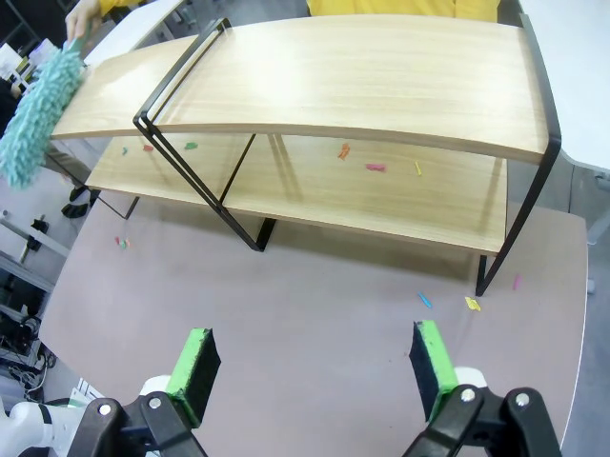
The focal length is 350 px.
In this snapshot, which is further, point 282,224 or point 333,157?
point 282,224

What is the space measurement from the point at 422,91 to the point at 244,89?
0.182 metres

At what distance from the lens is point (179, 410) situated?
0.089m

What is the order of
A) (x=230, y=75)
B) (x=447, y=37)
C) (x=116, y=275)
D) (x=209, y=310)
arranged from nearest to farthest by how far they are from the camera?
1. (x=447, y=37)
2. (x=230, y=75)
3. (x=209, y=310)
4. (x=116, y=275)

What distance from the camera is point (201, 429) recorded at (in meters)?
0.517

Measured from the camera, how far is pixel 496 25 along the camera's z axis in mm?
305

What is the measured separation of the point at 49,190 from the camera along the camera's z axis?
2.357 metres

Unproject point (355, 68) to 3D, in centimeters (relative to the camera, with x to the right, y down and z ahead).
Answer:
(4.9, -16.5, 31.1)

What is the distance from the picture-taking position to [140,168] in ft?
2.034

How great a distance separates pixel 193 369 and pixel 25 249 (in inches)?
114.63

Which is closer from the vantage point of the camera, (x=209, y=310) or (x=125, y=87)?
(x=125, y=87)

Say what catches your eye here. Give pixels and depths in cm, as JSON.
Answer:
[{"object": "shelves", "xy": [333, 77], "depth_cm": 31.1}]

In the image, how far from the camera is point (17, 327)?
1556mm

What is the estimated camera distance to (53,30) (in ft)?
8.076

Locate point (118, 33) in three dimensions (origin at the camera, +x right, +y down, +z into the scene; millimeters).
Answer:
(-1095, -1180, 1564)

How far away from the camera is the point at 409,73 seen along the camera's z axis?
0.290 metres

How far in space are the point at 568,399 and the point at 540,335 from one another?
11.9cm

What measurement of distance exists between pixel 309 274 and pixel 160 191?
30.1cm
